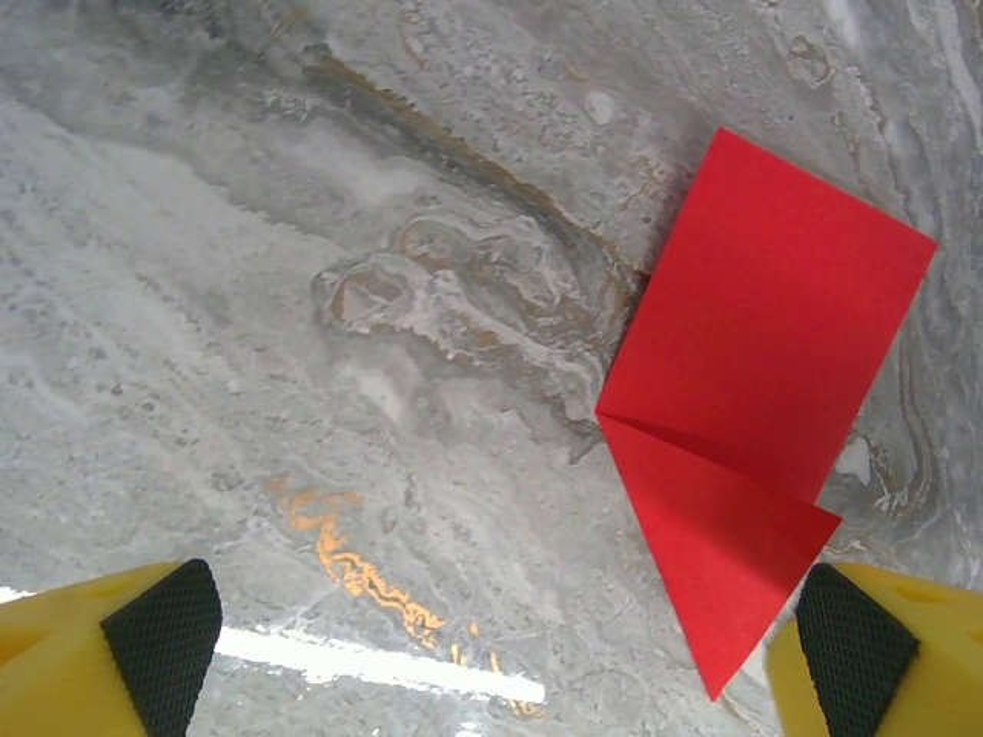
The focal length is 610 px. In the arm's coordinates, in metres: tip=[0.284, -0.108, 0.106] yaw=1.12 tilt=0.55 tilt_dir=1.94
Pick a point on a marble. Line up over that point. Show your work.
Marble: at (329, 249)
Spot straight below the gripper: (386, 471)
Gap right in the picture ≈ -0.016 m
Gap up in the picture ≈ 0.065 m
Picture right, in the arm's axes = (cos(yaw), sin(yaw)) = (cos(1.12), sin(1.12)) = (0.436, 0.900)
Picture up, in the arm's axes = (-sin(yaw), cos(yaw)) = (-0.900, 0.436)
Move = gap right × picture right + gap up × picture up = -0.016 × (0.436, 0.900) + 0.065 × (-0.900, 0.436) = (-0.065, 0.014) m
Goal = tip + move = (0.284, -0.108) + (-0.065, 0.014) = (0.219, -0.094) m
Distance to move = √((-0.065)² + 0.014²) = 0.066 m
Lined up before the move (within 0.02 m)? 0.066 ≥ 0.02, so no
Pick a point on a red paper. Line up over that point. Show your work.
Red paper: at (784, 284)
Spot straight below the gripper: (386, 471)
Gap right in the picture ≈ 0.136 m
Gap up in the picture ≈ 0.058 m
Picture right, in the arm's axes = (cos(yaw), sin(yaw)) = (cos(1.12), sin(1.12)) = (0.436, 0.900)
Picture up, in the arm's axes = (-sin(yaw), cos(yaw)) = (-0.900, 0.436)
Move = gap right × picture right + gap up × picture up = 0.136 × (0.436, 0.900) + 0.058 × (-0.900, 0.436) = (0.007, 0.148) m
Goal = tip + move = (0.284, -0.108) + (0.007, 0.148) = (0.291, 0.040) m
Distance to move = √(0.007² + 0.148²) = 0.148 m
Lined up before the move (within 0.02 m)? 0.148 ≥ 0.02, so no
